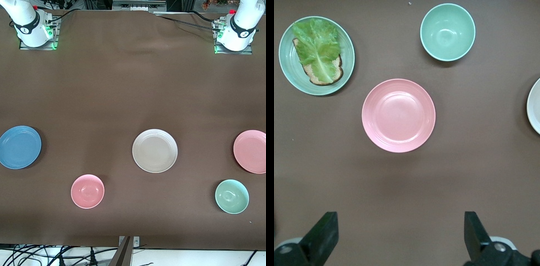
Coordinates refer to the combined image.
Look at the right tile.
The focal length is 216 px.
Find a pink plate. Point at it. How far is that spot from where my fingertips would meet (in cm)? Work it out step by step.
Where the fingertips would meet: pixel (402, 216), depth: about 16.4 cm
Pink plate: pixel (398, 116), depth: about 59.7 cm
Ahead = object depth - fingertip depth = 59.7 - 16.4 = 43.3 cm
Right of the fingertips: about -3.7 cm
Down from the fingertips: about -11.6 cm
Total distance = sqrt(ahead^2 + right^2 + down^2) = sqrt(43.3^2 + (-3.7)^2 + (-11.6)^2) = 45.0 cm
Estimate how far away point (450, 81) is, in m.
0.587
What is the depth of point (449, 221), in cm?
64.0
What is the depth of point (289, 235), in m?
0.654
